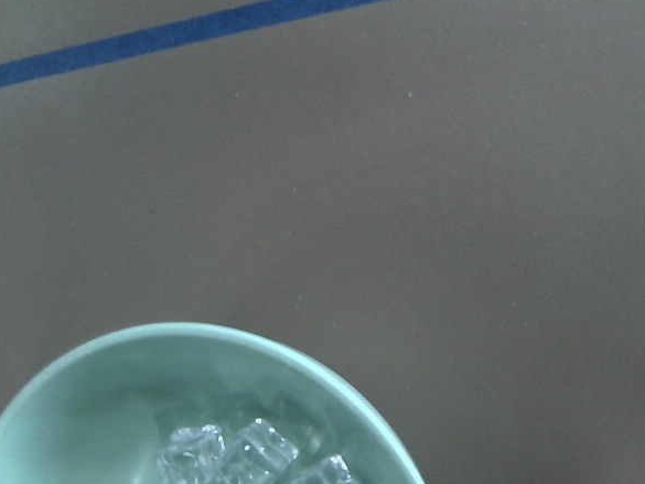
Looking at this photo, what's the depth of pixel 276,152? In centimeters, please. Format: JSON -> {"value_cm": 18.7}
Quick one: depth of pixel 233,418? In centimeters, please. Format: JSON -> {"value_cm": 17.1}
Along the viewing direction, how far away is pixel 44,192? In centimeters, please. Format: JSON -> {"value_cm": 20.8}
